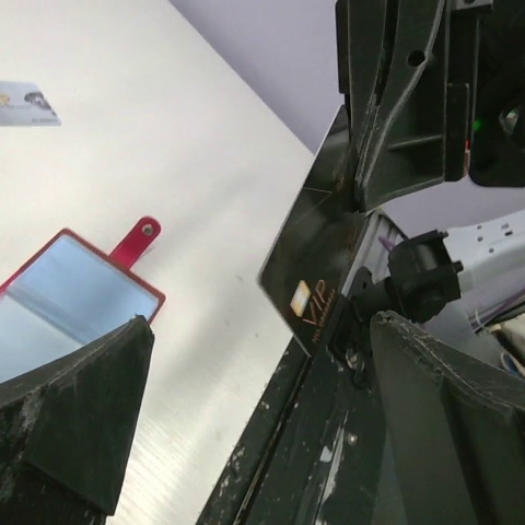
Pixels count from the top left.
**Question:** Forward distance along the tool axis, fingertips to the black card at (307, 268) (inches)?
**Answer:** 0.7 in

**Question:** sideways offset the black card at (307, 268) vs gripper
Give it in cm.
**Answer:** Right: 1.7 cm

